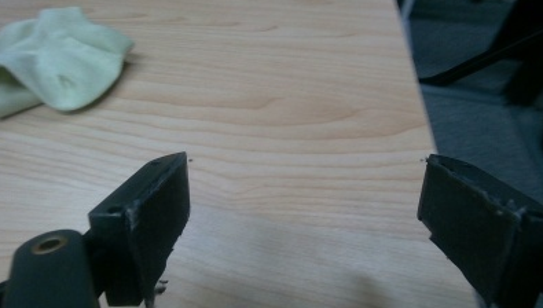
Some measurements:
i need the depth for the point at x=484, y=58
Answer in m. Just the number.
1.136
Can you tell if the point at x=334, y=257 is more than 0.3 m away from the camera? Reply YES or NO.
NO
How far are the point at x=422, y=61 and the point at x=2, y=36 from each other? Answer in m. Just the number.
1.400
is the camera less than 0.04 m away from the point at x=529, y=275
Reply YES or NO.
NO
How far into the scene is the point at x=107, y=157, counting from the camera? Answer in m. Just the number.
0.155
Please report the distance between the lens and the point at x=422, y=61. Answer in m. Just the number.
1.282
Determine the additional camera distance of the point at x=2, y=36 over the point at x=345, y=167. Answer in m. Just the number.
0.057
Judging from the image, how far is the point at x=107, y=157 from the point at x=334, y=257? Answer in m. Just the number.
0.122
